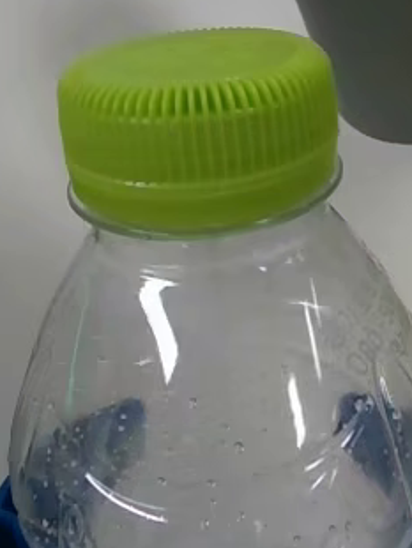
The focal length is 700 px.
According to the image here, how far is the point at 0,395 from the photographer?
0.59 metres

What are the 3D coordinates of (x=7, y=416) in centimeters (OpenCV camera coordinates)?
(-15.7, 11.2, 57.9)

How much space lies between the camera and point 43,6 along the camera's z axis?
2.857 ft

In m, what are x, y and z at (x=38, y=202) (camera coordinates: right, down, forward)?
(-0.165, -0.072, 0.693)

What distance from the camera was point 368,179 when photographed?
58.5 cm

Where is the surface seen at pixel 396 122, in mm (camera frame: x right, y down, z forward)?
(159, -126, 563)

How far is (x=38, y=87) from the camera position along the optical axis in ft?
2.58

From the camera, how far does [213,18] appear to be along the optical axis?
0.76 m

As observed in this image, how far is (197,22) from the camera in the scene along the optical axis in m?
0.76

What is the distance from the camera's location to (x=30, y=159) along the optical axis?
2.385 ft

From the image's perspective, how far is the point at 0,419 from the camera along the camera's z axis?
579 millimetres

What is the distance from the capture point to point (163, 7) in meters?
0.79
